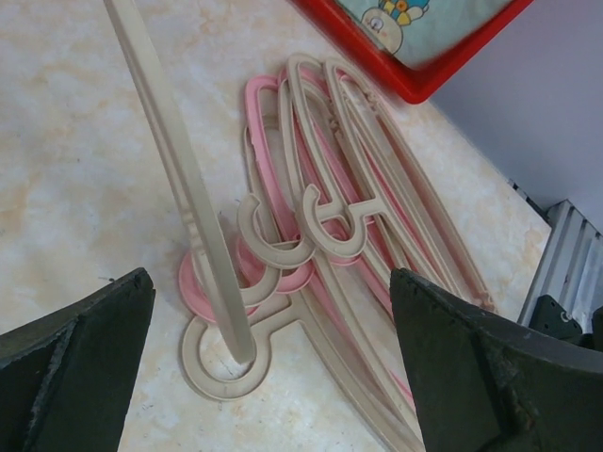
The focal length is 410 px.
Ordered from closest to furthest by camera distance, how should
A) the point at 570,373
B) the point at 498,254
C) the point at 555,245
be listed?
the point at 570,373, the point at 498,254, the point at 555,245

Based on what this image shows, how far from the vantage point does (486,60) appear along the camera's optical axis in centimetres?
63.7

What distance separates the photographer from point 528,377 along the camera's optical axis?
2.86 inches

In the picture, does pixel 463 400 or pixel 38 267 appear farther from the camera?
pixel 38 267

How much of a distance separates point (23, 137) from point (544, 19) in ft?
2.119

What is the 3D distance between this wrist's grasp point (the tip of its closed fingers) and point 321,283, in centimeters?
25.1

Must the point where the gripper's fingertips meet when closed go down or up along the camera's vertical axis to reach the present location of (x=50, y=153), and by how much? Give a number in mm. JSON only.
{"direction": "up", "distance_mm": 82}

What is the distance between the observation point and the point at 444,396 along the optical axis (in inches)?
4.18

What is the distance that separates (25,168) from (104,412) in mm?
298

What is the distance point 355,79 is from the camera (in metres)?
0.549

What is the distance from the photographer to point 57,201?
32.3 cm

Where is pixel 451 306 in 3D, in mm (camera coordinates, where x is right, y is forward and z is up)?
(38, 106, -21)

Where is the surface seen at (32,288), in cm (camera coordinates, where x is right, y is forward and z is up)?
(-20.3, 29.0, -4.7)

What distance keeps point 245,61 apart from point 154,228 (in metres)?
0.250

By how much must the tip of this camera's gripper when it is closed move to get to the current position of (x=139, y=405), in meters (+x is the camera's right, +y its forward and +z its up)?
(-0.109, 0.146, -0.115)

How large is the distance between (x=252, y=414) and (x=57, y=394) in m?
0.278

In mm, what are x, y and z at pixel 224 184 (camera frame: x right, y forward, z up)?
(-78, 406, 42)

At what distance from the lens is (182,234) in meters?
0.363

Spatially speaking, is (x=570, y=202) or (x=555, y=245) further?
(x=570, y=202)

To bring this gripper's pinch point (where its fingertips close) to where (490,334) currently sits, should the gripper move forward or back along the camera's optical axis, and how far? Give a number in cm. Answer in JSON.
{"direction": "back", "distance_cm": 5.9}

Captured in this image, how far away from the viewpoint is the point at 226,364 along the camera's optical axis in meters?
0.336

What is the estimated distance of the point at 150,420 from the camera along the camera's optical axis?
294 mm

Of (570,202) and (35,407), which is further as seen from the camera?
(570,202)

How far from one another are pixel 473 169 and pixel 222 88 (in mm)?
384

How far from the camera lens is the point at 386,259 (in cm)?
44.7

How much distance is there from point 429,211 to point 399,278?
1.352 feet

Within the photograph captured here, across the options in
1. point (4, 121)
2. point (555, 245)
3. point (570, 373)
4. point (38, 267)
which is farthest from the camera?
point (555, 245)
